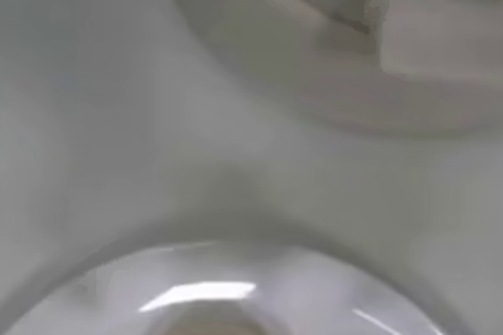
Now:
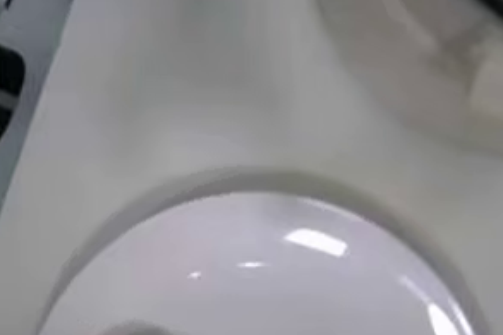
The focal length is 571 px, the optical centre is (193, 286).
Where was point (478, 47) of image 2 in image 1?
[372, 1]
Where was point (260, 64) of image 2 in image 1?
[132, 97]
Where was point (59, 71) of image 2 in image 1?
out of view
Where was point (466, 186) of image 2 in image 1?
[405, 181]
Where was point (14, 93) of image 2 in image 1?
out of view
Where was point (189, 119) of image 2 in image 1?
[63, 177]
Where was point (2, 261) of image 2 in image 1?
out of view
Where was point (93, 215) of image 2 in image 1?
out of view
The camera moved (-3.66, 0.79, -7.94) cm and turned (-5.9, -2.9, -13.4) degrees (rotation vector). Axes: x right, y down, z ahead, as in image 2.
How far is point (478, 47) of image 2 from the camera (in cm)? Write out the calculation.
In image 1: (372, 1)
Lens distortion: small
Without the rotation = (372, 1) rotated by (5.9, 2.9, 13.4) degrees = (489, -25)
Shift in y = -25 − 47 = -72 px
Pixels from centre = -25 − 286 = -311 px
Depth = (focal length × move down − pixels from centre × move ahead) / shift = (571 × 0.79 − (-311) × (-7.94)) / (-72) = (451.09 − 2469.34) / (-72) = -2018.25 / (-72) = 28.0 cm
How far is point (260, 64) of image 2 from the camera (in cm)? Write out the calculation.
In image 1: (132, 97)
Lens distortion: small
Without the rotation = (132, 97) rotated by (5.9, 2.9, 13.4) degrees = (213, 24)
Shift in x = 213 − 260 = -47 px
Pixels from centre = 213 − 193 = 20 px
Depth = (focal length × move right − pixels from centre × move ahead) / shift = (571 × (-3.66) − 20 × (-7.94)) / (-47) = (-2089.86 − (-158.8)) / (-47) = -1931.06 / (-47) = 41.1 cm
